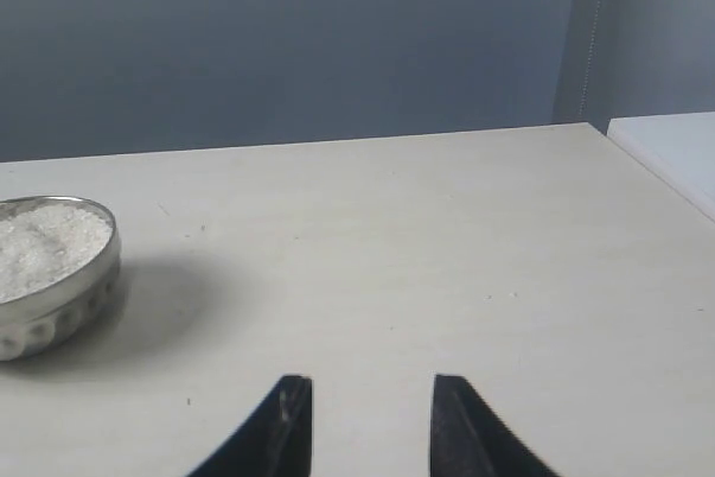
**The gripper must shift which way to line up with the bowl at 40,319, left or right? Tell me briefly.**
Left.

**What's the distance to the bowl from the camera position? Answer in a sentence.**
Its depth is about 34.8 centimeters.

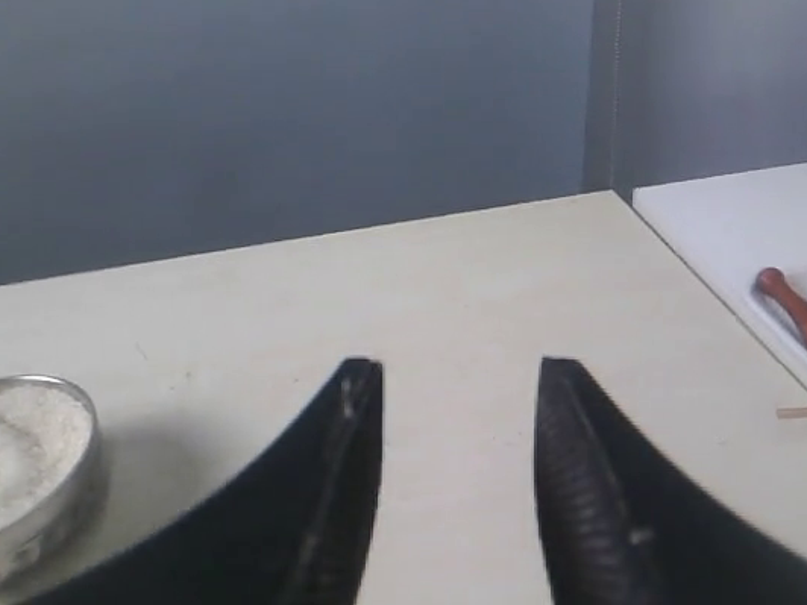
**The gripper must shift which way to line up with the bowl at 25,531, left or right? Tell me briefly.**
Left.

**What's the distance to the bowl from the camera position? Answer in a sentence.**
Its depth is about 40.9 centimeters.

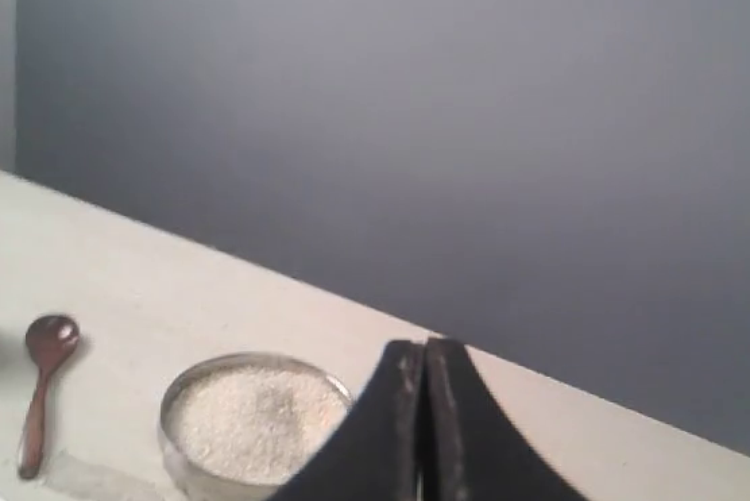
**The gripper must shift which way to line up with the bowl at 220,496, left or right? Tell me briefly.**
Left.

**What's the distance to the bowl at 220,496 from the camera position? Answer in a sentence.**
Its depth is about 41.3 centimeters.

